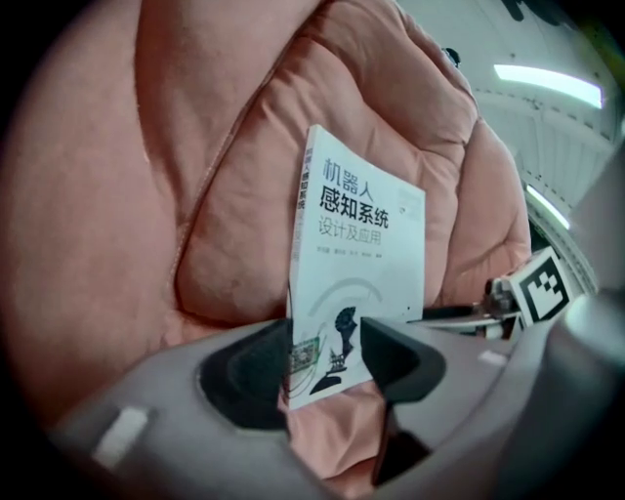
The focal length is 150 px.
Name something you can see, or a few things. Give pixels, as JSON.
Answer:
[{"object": "book", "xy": [361, 264]}]

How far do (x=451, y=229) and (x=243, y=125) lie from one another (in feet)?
1.043

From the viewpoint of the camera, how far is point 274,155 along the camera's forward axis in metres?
0.095

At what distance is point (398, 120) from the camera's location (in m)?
0.144

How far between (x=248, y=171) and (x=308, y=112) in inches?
2.76

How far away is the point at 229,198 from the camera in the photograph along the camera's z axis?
8.9 centimetres

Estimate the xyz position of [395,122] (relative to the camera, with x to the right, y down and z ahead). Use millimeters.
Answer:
(104, -169, 147)

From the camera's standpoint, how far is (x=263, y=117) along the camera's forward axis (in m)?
0.085

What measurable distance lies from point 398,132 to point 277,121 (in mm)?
171

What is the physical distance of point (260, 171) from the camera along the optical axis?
0.093m

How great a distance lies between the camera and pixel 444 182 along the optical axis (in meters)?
0.184

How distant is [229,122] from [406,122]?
0.213 m

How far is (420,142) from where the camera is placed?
0.542 ft

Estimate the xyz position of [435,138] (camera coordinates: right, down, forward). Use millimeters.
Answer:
(183, -173, 159)

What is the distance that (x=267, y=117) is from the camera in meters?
0.085
